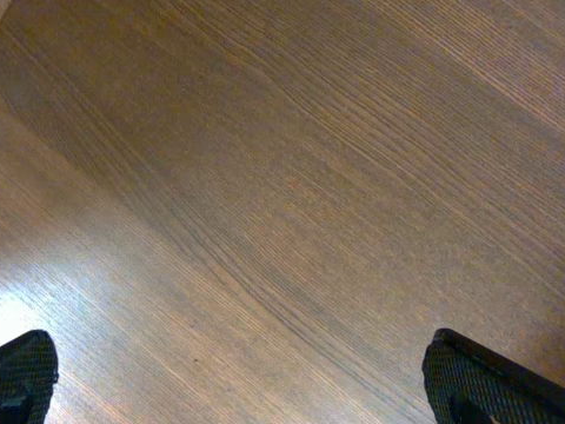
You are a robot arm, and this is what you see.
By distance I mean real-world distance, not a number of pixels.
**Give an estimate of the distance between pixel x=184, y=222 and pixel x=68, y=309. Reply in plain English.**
The distance is about 15.5 cm.

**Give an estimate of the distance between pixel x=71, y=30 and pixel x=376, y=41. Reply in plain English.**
The distance is about 29.5 cm.

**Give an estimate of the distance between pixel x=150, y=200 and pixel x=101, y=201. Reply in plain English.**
The distance is about 5.2 cm.

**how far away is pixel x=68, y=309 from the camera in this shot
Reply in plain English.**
Looks like 37.2 cm.

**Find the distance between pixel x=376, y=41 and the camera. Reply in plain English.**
About 33.9 cm.

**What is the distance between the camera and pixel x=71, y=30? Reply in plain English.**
Somewhere near 36.3 cm.

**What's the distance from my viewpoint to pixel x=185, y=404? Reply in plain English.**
Depth: 36.4 cm.

